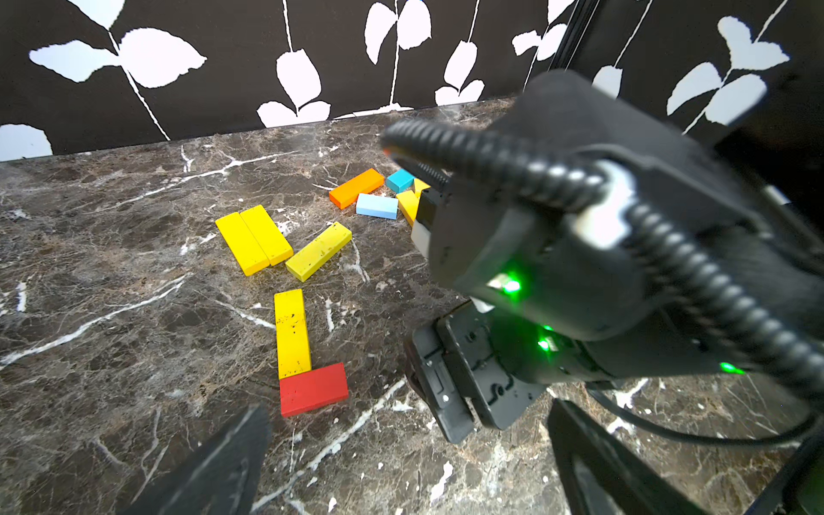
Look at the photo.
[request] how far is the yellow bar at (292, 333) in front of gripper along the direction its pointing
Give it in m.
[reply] Around 0.168 m forward.
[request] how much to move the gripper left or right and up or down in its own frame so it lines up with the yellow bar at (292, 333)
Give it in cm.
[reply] You'd move 11.6 cm to the left and 11.9 cm down.
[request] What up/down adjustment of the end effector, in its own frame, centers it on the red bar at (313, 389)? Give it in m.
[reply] In the gripper frame, the vertical correction needed to align with the red bar at (313, 389) is 0.141 m down.
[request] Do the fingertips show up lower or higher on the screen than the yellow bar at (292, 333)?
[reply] In the shot, the fingertips appear lower than the yellow bar at (292, 333).
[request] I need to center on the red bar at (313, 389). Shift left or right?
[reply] Should be left.
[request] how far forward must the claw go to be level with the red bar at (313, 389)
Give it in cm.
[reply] Approx. 12.3 cm.
